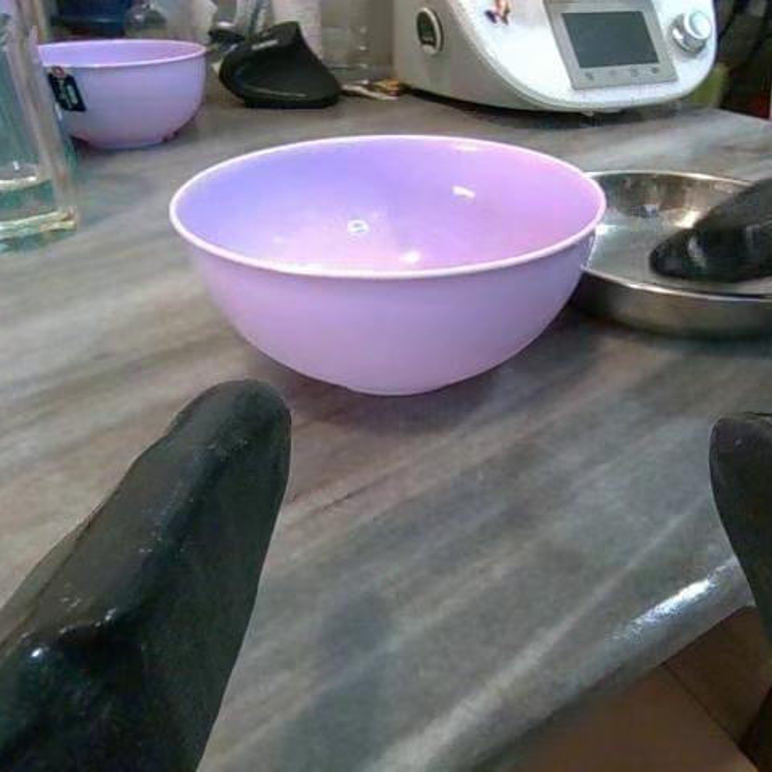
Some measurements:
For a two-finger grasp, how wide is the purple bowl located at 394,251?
about 11.5cm
